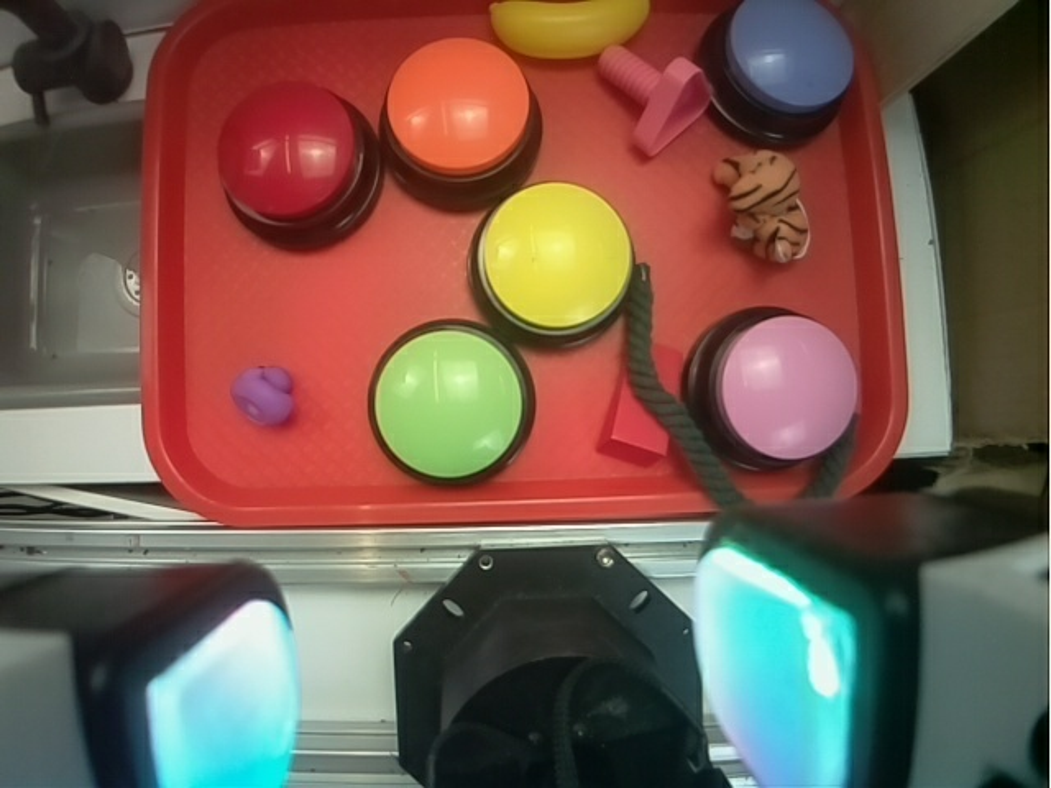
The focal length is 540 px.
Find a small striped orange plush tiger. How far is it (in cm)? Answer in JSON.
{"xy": [766, 206], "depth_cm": 25.8}
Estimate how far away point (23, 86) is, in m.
0.303
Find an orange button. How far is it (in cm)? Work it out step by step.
Position in the image: (462, 110)
Opposite edges: (385, 110), (532, 110)
Apparent size = 532 - 385 = 147 px
True size ≈ 7.7 cm
Depth = focal length × true size / apparent size = 540 × 7.7 / 147 = 28.3 cm
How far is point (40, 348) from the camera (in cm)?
31.5
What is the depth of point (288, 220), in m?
0.294
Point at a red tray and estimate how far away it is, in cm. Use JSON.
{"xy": [183, 199], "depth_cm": 31.6}
